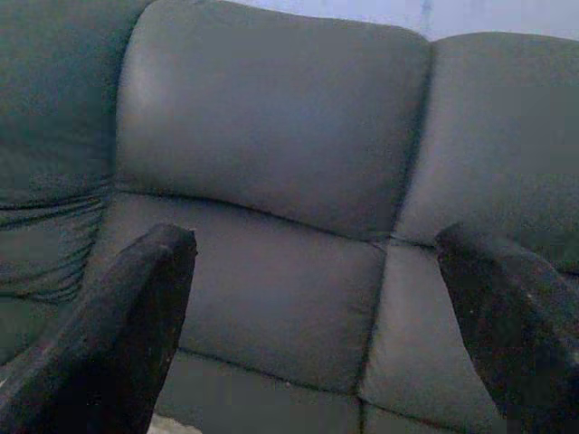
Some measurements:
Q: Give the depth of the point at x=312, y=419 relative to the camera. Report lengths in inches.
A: 21.8 inches from the camera.
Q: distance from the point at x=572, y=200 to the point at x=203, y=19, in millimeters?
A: Roughly 628 millimeters.
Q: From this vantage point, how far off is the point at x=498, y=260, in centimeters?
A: Roughly 7.4 centimeters from the viewpoint.
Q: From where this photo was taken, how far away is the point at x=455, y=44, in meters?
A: I'd estimate 0.546 meters.
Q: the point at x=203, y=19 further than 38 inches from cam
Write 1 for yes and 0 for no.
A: 0
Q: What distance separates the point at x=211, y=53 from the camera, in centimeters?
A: Its depth is about 58.2 centimeters.
